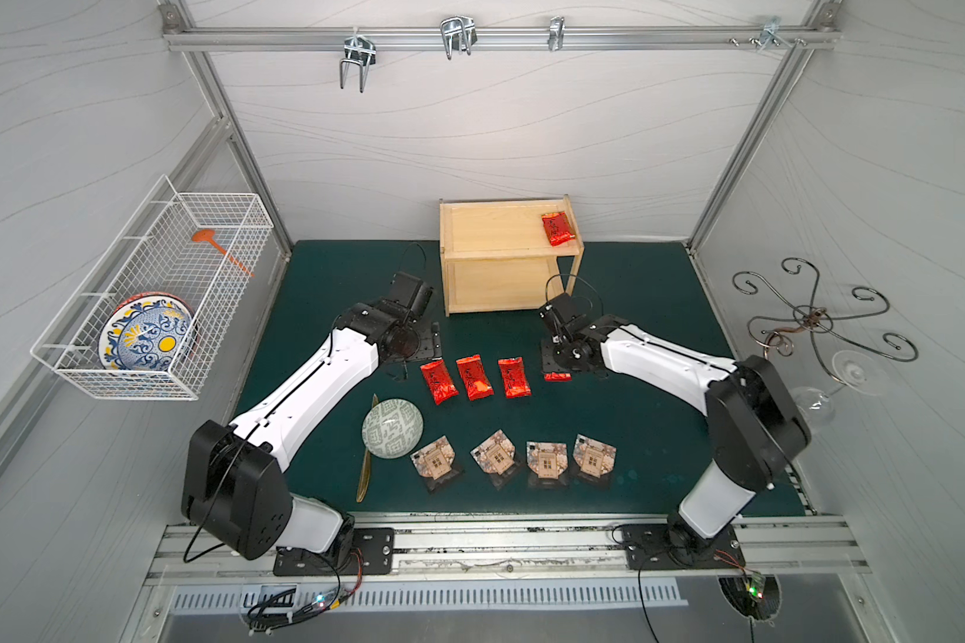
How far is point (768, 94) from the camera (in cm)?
92.4
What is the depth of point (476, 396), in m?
0.935
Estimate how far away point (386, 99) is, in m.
0.943
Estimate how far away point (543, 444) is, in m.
0.870
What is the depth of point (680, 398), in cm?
55.1
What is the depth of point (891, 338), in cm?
64.4
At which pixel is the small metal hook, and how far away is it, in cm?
(556, 39), 79.7 cm
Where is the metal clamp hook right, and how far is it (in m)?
(771, 34), 0.780 m
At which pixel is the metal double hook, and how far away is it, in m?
(359, 49), 0.797 m
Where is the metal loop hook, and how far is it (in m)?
(458, 31), 0.782 m
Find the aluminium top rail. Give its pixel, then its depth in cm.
(484, 38), 80.0 cm
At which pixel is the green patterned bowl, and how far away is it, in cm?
(391, 429), 88.3 cm
